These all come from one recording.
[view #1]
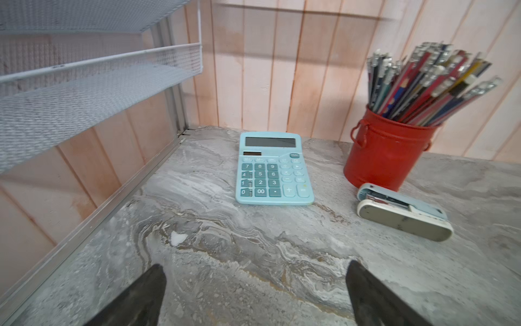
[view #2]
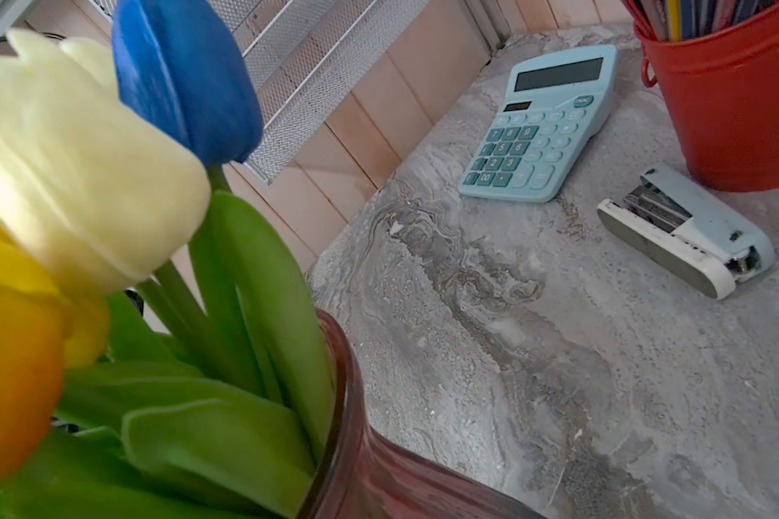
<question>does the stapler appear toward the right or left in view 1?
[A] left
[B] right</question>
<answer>[B]</answer>
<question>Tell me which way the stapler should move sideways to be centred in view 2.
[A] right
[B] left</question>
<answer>[B]</answer>
